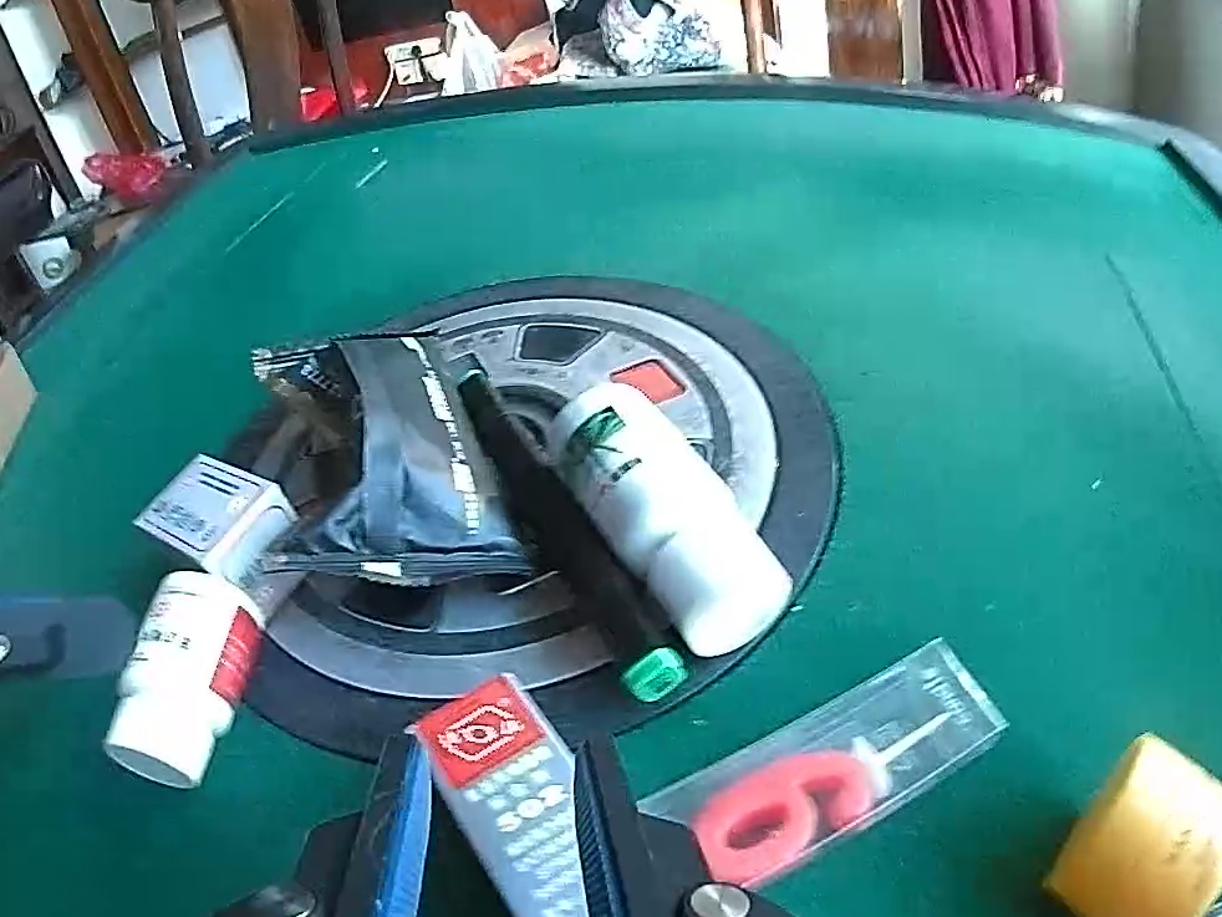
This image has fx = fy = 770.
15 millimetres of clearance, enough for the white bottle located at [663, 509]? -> No.
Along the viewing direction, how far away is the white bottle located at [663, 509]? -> 7.4 inches.
